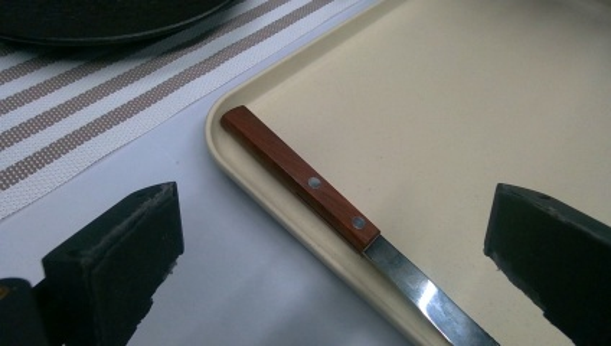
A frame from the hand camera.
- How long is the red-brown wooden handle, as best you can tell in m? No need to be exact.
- Around 0.10 m long.
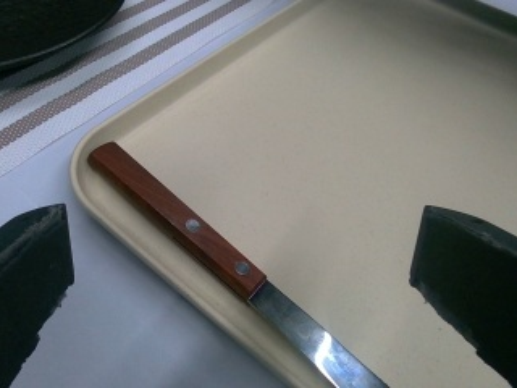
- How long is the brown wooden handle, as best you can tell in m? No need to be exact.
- Around 0.10 m long.
